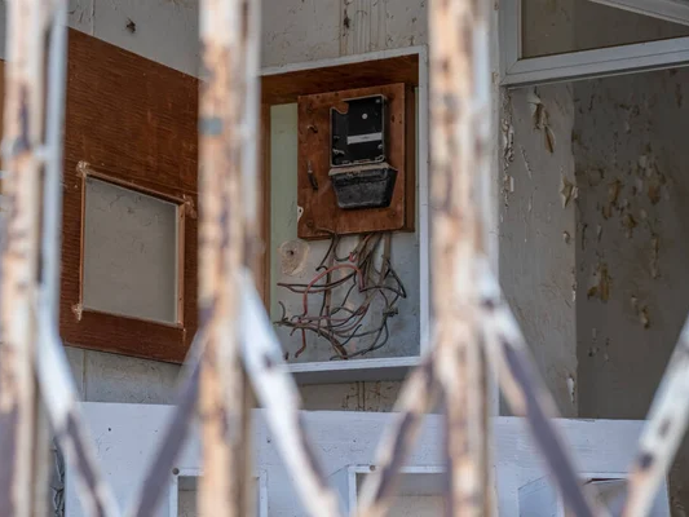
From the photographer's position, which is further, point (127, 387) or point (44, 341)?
point (127, 387)

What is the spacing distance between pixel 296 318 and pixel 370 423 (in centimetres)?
276

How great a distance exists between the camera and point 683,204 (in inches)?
499

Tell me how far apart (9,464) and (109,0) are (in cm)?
590

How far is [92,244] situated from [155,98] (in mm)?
821

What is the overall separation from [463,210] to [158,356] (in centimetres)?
606

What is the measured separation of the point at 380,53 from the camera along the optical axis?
30.4ft

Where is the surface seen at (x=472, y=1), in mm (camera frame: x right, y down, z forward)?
(153, -306, 2788)

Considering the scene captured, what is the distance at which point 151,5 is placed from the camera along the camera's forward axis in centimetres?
922

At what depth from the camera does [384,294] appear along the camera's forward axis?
956 centimetres

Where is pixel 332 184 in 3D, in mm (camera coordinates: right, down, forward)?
(-48, -310, 9730)

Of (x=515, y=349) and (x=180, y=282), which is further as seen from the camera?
(x=180, y=282)

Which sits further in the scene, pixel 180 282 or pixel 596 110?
pixel 596 110

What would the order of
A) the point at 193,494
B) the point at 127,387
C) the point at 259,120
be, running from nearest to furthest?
the point at 193,494 < the point at 127,387 < the point at 259,120

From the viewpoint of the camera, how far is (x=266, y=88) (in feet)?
32.4

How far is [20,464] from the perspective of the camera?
10.0 ft

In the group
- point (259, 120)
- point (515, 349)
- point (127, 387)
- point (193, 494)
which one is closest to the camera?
point (515, 349)

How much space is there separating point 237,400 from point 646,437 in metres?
0.54

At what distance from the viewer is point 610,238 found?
10811mm

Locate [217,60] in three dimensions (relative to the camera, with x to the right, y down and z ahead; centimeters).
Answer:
(-16, -25, 294)

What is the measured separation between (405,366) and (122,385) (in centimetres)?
104

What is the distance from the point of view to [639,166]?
465 inches

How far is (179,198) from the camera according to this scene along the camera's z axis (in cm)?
909
